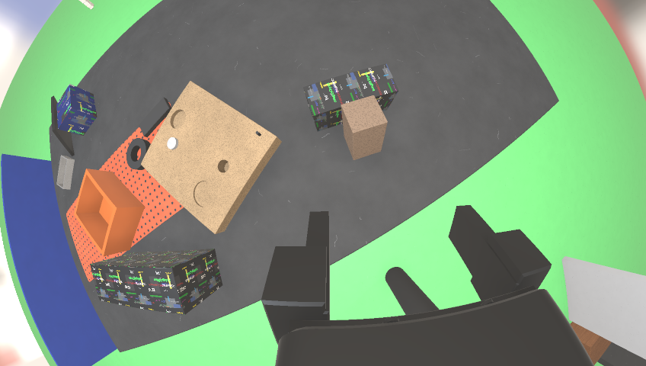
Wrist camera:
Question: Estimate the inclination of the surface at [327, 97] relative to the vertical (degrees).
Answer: 90

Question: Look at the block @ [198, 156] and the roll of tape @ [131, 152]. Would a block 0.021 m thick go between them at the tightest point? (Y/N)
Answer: N

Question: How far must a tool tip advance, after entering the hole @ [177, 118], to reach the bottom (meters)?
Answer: 0.009

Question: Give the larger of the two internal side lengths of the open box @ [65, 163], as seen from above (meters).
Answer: 0.077

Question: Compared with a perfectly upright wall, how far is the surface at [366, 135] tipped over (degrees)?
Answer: 15

